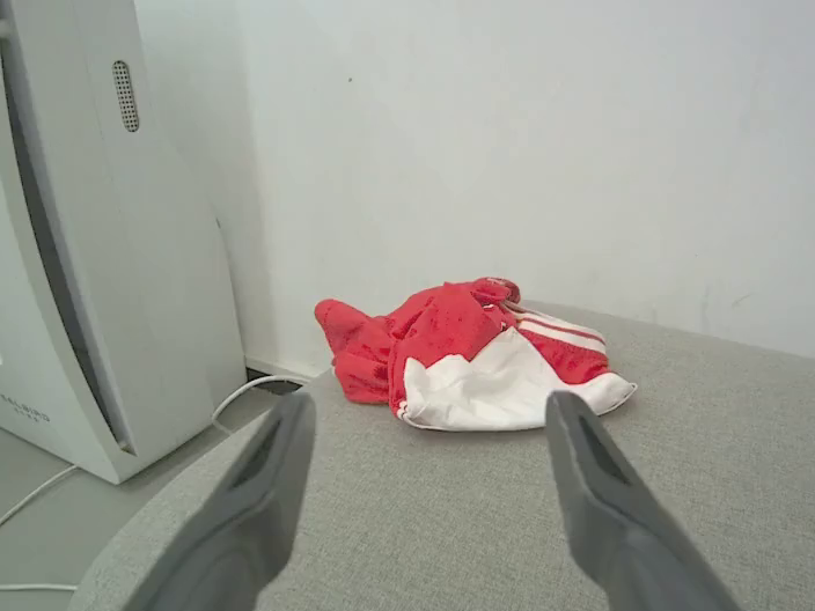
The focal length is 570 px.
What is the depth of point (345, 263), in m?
0.968
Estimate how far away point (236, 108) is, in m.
0.943
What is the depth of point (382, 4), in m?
0.754
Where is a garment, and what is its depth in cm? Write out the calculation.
Location: (467, 356)
Edges: (337, 377), (602, 339)
Span in pixels = sqrt((602 - 337)^2 + (377 - 339)^2) = 268 px
True span ≈ 21.2 cm
Distance from the camera = focal length * true span / span in pixels = 570 * 21.2 / 268 = 45.1 cm
